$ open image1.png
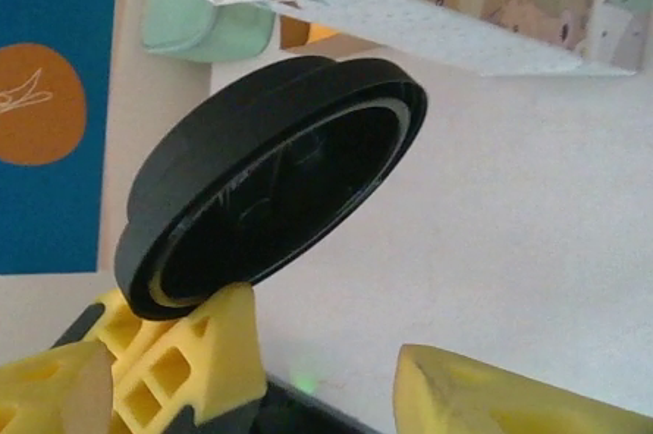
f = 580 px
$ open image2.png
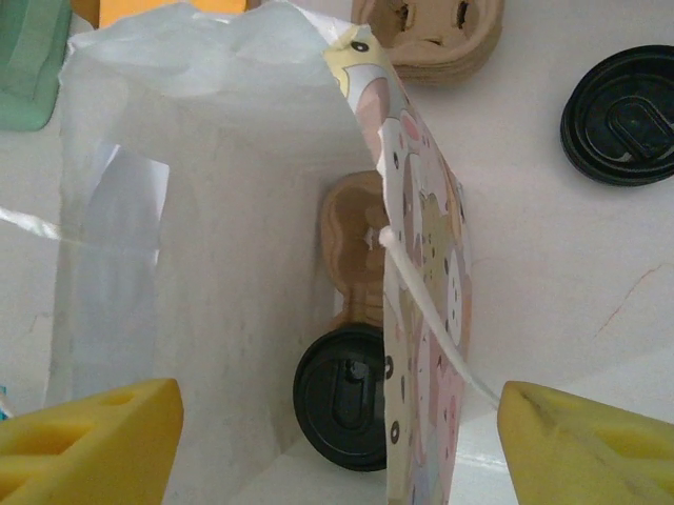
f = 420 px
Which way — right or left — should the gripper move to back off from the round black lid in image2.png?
left
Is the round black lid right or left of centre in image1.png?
left
